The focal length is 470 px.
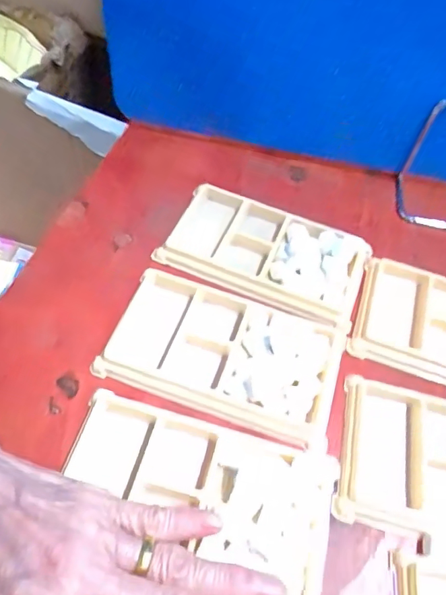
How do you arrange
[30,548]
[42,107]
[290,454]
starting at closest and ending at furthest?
[30,548], [290,454], [42,107]

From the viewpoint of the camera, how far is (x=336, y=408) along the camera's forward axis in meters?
0.274

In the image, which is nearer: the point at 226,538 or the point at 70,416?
the point at 226,538

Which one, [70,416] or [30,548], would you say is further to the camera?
[70,416]

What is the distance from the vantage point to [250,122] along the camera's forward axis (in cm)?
37.4

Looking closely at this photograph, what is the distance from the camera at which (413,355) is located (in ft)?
0.950

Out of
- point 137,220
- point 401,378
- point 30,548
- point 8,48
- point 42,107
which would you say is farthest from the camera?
point 8,48

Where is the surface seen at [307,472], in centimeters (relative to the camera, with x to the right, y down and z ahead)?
(4.3, 8.8, 23.7)

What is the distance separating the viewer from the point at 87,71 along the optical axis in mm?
1286

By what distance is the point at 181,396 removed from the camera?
26.5 cm

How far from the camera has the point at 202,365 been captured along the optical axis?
297mm

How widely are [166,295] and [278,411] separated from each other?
0.106 meters

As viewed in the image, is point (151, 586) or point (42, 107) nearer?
point (151, 586)

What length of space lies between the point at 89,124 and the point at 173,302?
30.0cm

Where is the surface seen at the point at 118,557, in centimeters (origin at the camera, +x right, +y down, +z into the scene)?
(-4.0, 9.9, 17.9)

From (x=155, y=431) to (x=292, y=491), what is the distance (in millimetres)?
80

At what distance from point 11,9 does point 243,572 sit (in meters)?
1.508

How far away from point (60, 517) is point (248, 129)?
0.316 m

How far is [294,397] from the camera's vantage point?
266mm

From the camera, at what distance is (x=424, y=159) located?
39.6cm

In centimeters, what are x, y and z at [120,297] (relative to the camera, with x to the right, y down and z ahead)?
(-6.7, 0.0, 30.4)

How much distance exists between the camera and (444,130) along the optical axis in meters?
0.363
